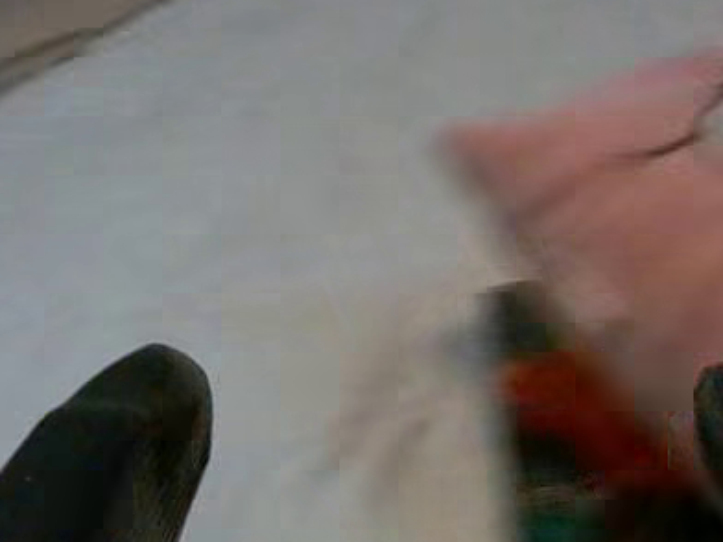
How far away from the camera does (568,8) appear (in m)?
0.82

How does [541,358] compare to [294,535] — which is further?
[541,358]

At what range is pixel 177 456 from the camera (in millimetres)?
88

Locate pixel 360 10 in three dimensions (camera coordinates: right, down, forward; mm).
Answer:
(0, -291, 854)

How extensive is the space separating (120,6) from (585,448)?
774 mm

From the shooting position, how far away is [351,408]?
0.32 meters

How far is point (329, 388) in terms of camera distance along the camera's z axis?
0.33 meters

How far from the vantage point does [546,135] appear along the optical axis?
0.845ft

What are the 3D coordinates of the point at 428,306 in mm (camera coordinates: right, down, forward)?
(34, 18, 375)

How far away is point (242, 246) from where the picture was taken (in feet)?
1.42

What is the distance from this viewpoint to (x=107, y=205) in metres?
0.48

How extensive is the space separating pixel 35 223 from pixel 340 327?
0.733 feet

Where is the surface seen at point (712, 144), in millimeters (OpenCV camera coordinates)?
(106, -38, 221)

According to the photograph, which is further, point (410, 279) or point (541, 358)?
point (410, 279)

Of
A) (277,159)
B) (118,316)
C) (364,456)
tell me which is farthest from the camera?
(277,159)

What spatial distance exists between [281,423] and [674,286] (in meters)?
0.17

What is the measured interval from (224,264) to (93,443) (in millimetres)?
350

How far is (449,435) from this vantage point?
30.1 centimetres

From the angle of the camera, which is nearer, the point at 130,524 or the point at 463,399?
the point at 130,524

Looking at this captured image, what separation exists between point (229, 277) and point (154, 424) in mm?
332

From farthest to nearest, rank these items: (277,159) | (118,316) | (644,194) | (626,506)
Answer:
(277,159)
(118,316)
(626,506)
(644,194)

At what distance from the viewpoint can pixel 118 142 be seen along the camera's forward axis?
22.49 inches

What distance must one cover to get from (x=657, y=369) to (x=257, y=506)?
0.502ft
